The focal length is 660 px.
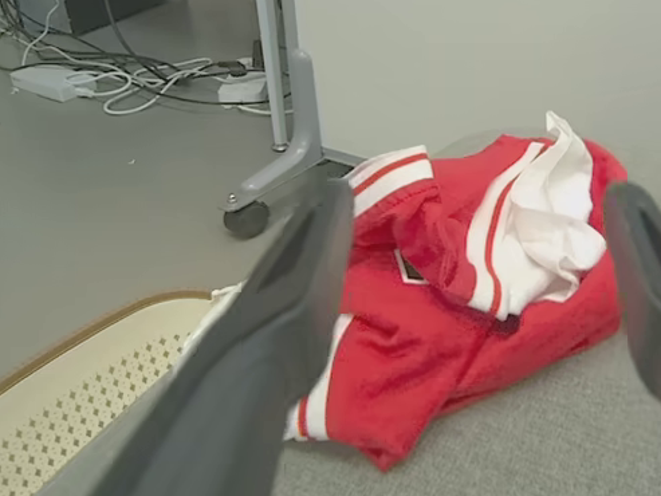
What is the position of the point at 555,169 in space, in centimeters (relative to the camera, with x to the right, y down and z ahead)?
(11.0, -3.8, 30.9)

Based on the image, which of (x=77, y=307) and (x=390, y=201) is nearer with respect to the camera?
(x=390, y=201)

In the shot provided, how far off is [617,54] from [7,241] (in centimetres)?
87.3

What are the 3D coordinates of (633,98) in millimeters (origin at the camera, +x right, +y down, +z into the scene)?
(358, -176, 717)

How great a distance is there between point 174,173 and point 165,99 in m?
0.326

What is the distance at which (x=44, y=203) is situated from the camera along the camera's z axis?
44.24 inches

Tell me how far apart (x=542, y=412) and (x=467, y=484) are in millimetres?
42

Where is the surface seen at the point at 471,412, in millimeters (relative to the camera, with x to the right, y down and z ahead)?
(57, 66, 269)

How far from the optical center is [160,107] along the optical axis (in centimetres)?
137.1

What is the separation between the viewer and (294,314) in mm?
83

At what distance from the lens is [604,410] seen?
0.835 ft

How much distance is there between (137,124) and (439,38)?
70.1cm

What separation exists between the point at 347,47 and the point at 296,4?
99 mm

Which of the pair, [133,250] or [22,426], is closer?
[22,426]

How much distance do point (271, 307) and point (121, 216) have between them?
3.322 ft

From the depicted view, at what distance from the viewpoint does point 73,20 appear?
168.2cm

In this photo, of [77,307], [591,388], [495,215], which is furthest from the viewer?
[77,307]

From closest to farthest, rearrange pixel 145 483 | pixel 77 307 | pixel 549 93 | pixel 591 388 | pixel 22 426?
pixel 145 483
pixel 591 388
pixel 22 426
pixel 549 93
pixel 77 307

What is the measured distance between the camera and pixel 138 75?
4.920 ft

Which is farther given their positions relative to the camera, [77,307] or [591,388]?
[77,307]

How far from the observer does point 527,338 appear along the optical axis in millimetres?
265

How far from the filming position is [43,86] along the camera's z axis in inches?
58.09

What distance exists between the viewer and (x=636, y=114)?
2.381 ft
